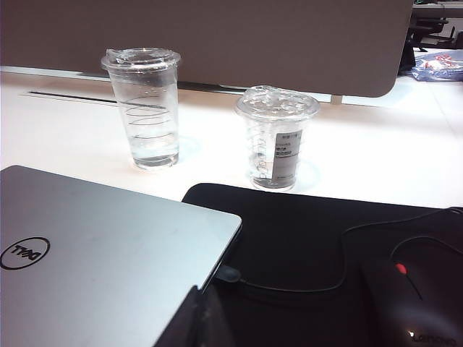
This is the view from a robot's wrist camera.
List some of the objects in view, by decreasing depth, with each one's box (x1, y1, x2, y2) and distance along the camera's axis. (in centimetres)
1. plastic bag: [411, 49, 463, 81]; 85.2 cm
2. clear plastic cup: [101, 48, 180, 169]; 38.7 cm
3. clear plastic cup: [236, 85, 320, 191]; 34.7 cm
4. black mouse pad: [183, 184, 463, 347]; 32.5 cm
5. silver dell laptop: [0, 166, 241, 347]; 27.5 cm
6. black computer mouse: [362, 258, 463, 347]; 22.7 cm

